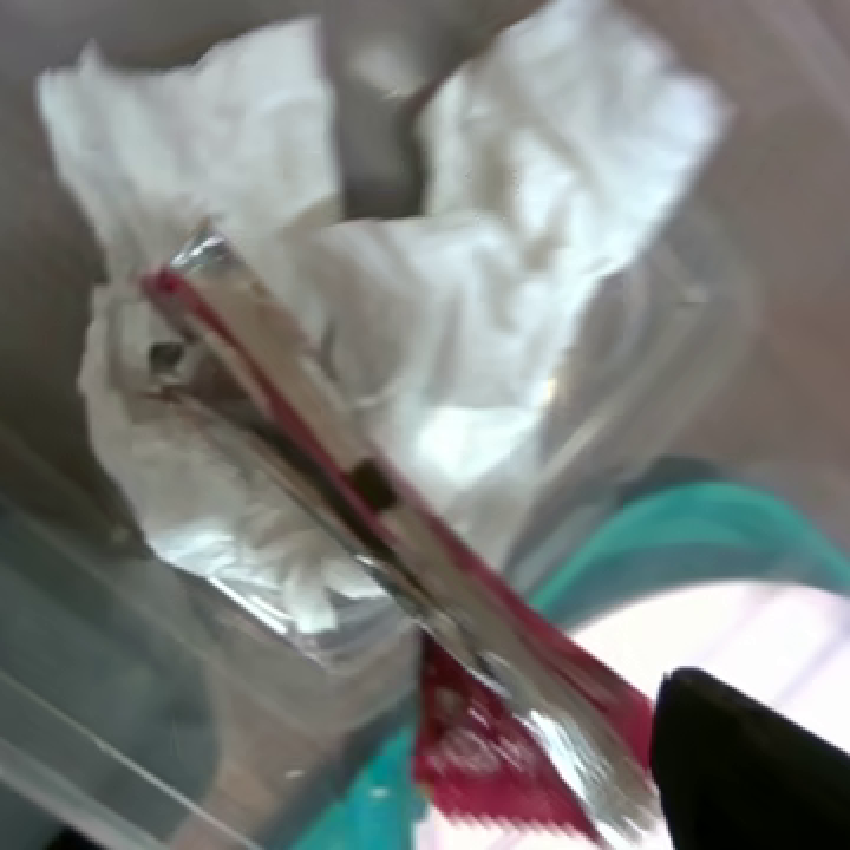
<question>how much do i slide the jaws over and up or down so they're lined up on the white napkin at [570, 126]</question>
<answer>6 cm right, 6 cm up</answer>
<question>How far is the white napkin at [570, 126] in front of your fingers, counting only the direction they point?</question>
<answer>11 cm</answer>
